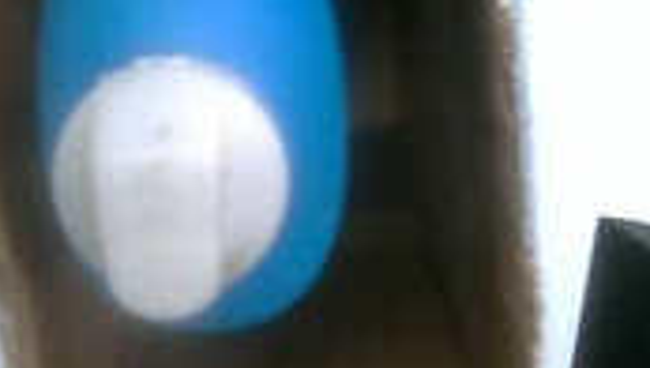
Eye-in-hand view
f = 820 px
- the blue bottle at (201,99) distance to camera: 0.102 m.
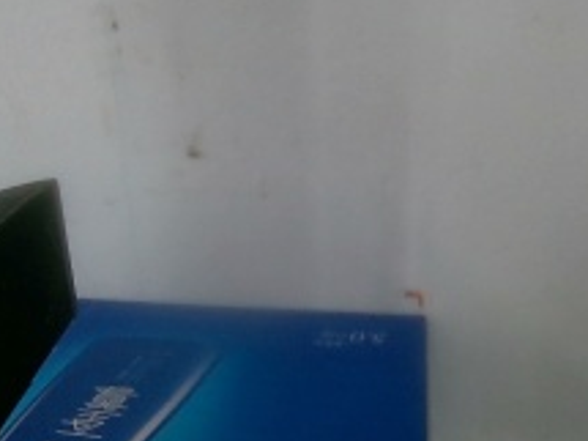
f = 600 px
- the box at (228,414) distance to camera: 0.232 m.
